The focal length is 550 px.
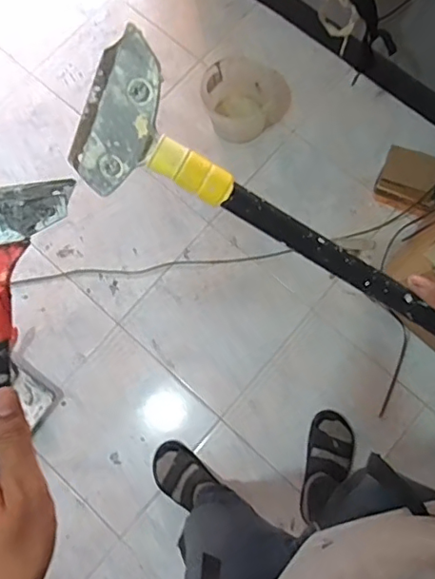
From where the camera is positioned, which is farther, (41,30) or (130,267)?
(41,30)

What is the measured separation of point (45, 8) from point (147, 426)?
1597 mm

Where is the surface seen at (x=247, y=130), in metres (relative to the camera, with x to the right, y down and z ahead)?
(0.101, -0.524, 1.764)

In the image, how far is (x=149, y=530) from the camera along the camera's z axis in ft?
5.217

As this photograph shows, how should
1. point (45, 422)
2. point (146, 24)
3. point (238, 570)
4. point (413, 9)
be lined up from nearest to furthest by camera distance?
point (238, 570), point (413, 9), point (45, 422), point (146, 24)

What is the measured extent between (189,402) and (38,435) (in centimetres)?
45.6

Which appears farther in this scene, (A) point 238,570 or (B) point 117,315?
(B) point 117,315

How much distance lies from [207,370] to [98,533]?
0.528m

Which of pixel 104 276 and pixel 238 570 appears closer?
pixel 238 570

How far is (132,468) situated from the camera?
1.621m

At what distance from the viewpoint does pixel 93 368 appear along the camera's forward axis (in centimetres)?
167.0

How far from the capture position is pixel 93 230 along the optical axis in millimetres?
1756

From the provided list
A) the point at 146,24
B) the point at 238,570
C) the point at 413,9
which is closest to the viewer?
the point at 238,570

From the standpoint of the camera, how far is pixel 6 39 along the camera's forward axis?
77.56 inches

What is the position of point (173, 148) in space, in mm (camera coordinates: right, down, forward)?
(-26, -85, 326)

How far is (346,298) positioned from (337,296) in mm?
27

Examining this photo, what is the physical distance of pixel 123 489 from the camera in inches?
63.68

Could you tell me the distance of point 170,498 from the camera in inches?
61.26

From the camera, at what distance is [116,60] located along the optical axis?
1.008 ft

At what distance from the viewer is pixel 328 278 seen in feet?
5.429

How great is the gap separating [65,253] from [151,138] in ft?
4.885

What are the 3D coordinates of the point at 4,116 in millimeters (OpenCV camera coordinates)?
(-737, -605, 1902)

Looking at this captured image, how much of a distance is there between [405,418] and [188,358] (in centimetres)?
63.7
